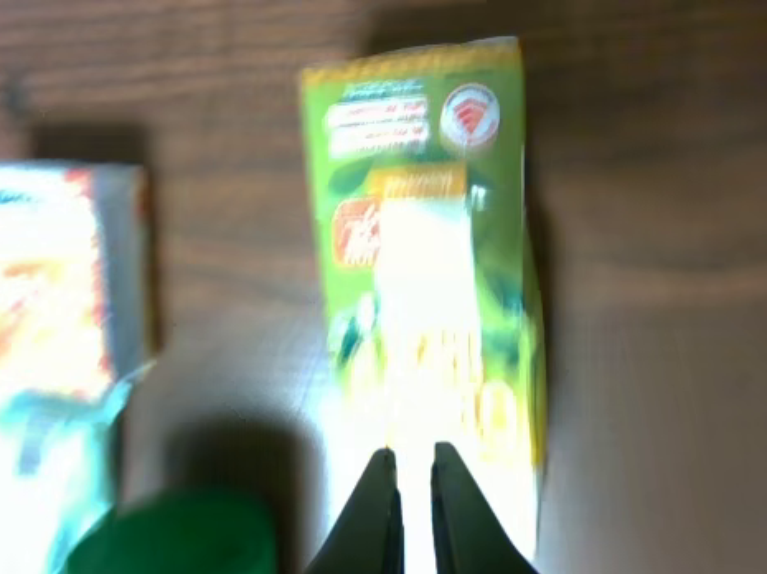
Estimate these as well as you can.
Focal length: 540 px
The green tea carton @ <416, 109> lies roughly 8.8 centimeters from the fingertips.
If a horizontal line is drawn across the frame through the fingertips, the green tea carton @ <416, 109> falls above it.
